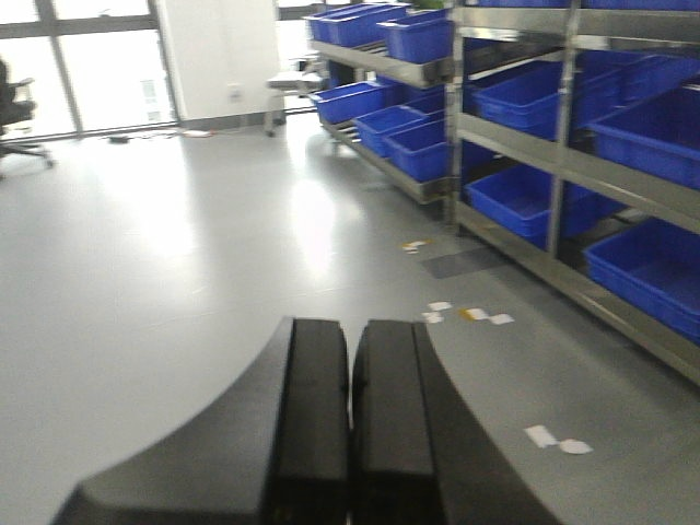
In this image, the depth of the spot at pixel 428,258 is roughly 2.25 meters.
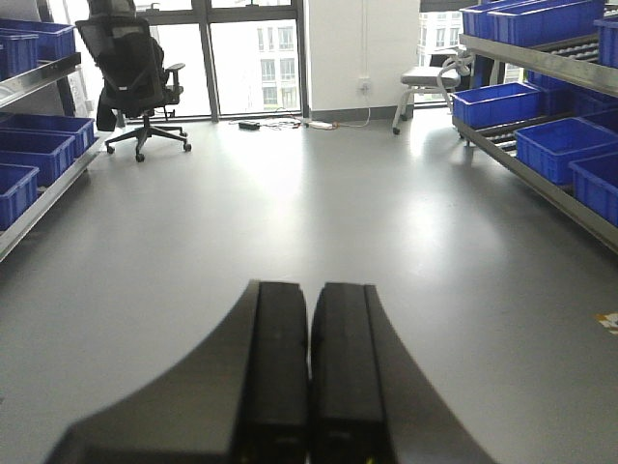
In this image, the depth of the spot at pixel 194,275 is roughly 2.01 meters.
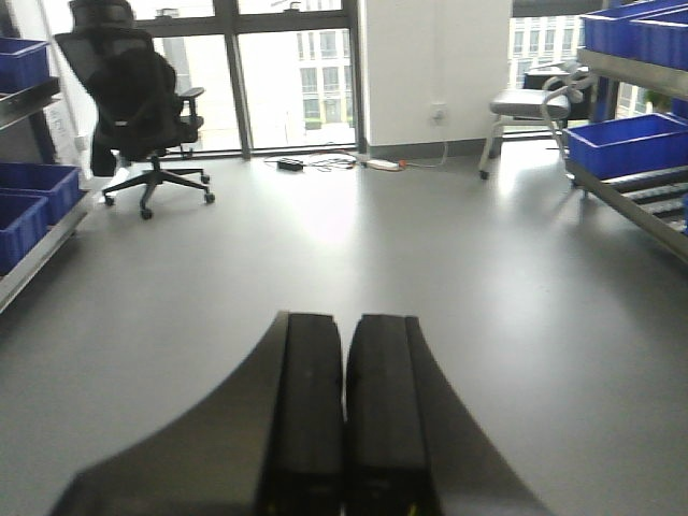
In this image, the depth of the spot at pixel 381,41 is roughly 3.29 meters.
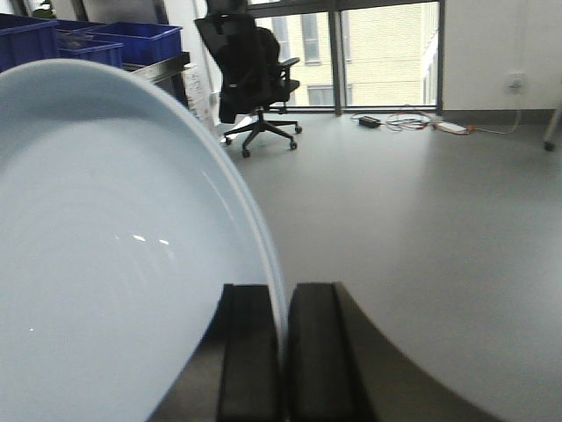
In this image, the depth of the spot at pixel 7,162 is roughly 0.16 meters.
